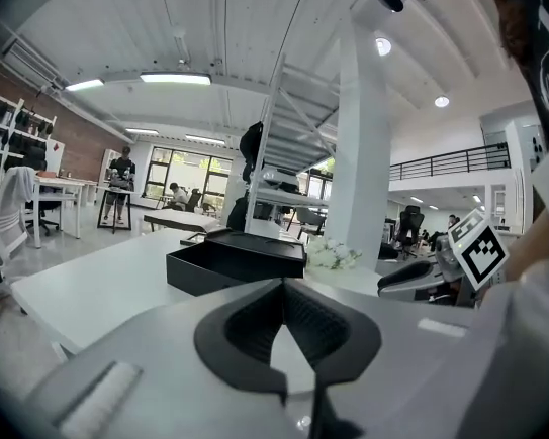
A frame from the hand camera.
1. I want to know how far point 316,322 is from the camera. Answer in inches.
2.9
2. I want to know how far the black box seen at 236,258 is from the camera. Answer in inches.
14.1
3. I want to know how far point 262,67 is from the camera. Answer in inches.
64.5
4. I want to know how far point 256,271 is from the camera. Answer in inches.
13.9
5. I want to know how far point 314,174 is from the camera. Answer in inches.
184.6
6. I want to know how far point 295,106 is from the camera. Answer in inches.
31.6
